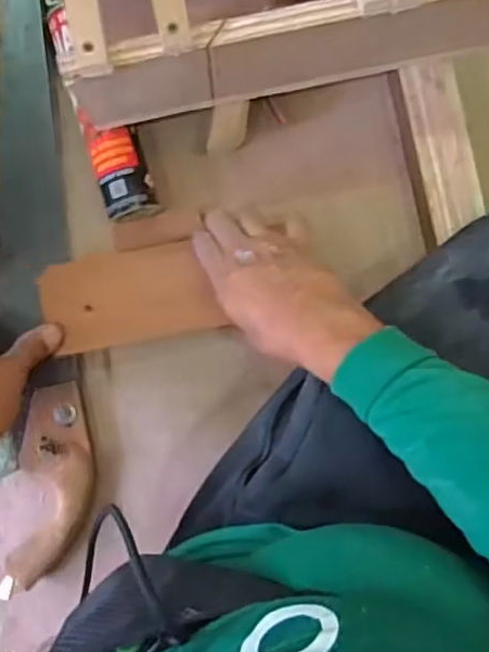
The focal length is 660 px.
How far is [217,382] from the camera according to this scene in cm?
61.9

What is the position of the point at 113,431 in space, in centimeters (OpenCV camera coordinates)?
(-12.3, 9.9, 62.2)

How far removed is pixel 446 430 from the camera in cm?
39.8

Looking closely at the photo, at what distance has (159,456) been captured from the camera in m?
0.619

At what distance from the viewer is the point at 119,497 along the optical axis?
61.4cm

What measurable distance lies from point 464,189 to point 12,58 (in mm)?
417

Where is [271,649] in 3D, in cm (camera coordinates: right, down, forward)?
(1.4, 16.1, 33.0)

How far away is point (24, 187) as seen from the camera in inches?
23.52

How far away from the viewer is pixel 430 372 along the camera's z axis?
1.345ft

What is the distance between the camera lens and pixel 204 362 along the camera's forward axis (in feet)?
2.039

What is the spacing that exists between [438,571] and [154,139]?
436 mm

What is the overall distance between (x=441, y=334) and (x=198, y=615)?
253 millimetres

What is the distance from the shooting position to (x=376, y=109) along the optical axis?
0.611 m

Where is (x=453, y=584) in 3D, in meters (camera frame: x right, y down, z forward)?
(0.123, 0.151, 0.388)

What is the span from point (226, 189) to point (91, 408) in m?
0.242

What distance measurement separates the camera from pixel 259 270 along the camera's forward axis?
1.702 ft

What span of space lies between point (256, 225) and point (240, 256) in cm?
3.2

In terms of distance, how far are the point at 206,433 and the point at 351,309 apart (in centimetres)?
22.2
